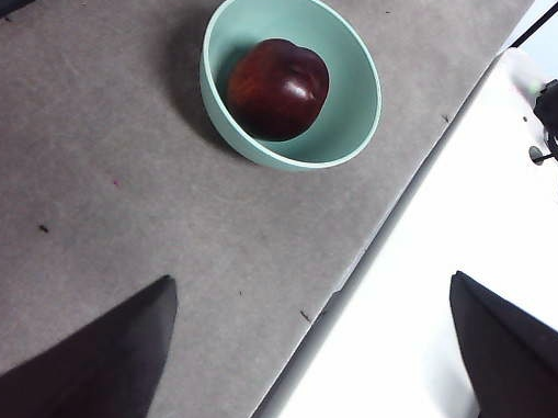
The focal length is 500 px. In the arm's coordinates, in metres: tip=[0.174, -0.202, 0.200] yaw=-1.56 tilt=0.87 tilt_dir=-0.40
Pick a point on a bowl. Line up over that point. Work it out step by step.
Bowl: at (362, 112)
Where the gripper would land: (174, 345)
Gap right in the picture ≈ 0.100 m
Gap up in the picture ≈ 0.147 m
Picture right, in the arm's axes = (cos(yaw), sin(yaw)) = (cos(-1.56), sin(-1.56)) = (0.011, -1.000)
Picture up, in the arm's axes = (-sin(yaw), cos(yaw)) = (1.000, 0.011)
Move = gap right × picture right + gap up × picture up = 0.100 × (0.011, -1.000) + 0.147 × (1.000, 0.011) = (0.148, -0.098) m
Target = tip + move = (0.174, -0.202) + (0.148, -0.098) = (0.322, -0.300) m
Distance to move = √(0.148² + (-0.098)²) = 0.178 m
Lined up before moving (within 0.02 m)? 0.178 ≥ 0.02, so no
